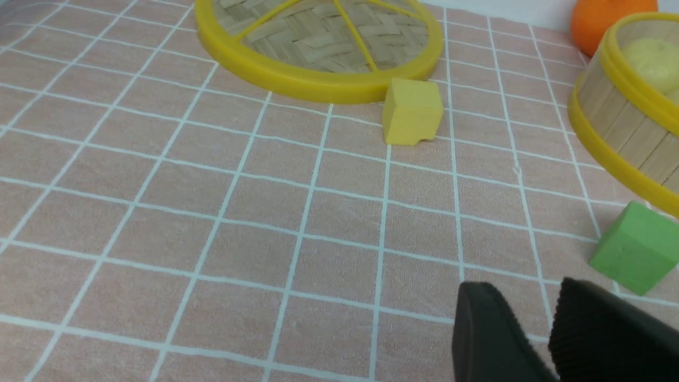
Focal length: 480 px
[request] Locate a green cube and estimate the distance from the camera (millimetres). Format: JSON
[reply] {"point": [636, 246], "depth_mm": 275}
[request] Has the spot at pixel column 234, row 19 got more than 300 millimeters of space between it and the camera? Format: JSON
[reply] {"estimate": true}
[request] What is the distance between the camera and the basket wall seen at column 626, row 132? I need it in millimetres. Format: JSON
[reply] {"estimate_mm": 348}
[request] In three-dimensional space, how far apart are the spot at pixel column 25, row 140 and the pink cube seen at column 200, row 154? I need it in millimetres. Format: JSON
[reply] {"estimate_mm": null}
